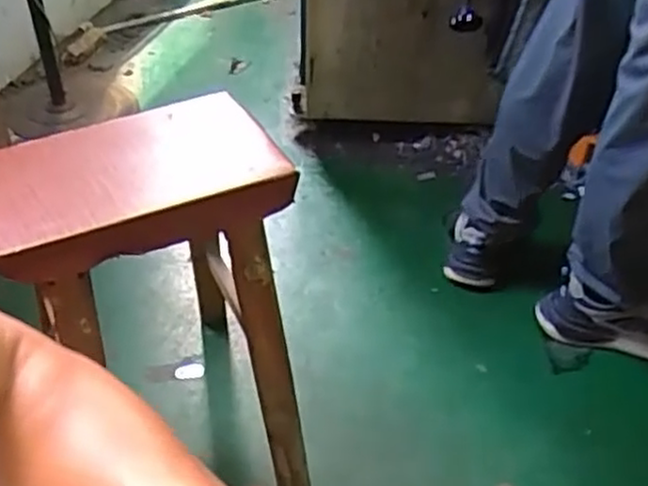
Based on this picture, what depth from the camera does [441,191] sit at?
1.719 metres

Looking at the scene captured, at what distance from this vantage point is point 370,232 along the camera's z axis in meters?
1.598

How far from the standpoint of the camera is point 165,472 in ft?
0.944

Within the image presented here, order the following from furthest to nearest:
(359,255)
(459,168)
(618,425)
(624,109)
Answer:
(459,168)
(359,255)
(618,425)
(624,109)

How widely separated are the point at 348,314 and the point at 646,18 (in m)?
0.673

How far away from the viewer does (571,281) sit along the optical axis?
1.350m

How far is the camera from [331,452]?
47.59 inches

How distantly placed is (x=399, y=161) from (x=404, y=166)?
0.030 meters

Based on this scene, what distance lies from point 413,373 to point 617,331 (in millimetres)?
362

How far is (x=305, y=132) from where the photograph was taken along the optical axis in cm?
192.5

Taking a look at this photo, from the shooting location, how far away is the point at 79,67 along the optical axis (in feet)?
7.336

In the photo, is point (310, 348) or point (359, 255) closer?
point (310, 348)

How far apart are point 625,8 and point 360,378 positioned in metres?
0.687

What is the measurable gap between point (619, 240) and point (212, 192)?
661mm

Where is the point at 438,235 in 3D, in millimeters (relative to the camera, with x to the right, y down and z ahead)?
(234, -16, 1603)

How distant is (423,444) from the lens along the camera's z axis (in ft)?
3.985

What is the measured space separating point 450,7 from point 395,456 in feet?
3.118

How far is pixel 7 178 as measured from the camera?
854mm

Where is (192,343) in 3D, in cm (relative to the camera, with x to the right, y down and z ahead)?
(-25.3, 19.2, 136.0)

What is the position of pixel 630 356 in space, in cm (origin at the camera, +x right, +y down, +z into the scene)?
(51.9, 19.7, 136.6)

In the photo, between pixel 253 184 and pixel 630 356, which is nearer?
pixel 253 184

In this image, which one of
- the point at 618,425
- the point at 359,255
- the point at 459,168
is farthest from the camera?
the point at 459,168

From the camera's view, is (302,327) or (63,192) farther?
(302,327)
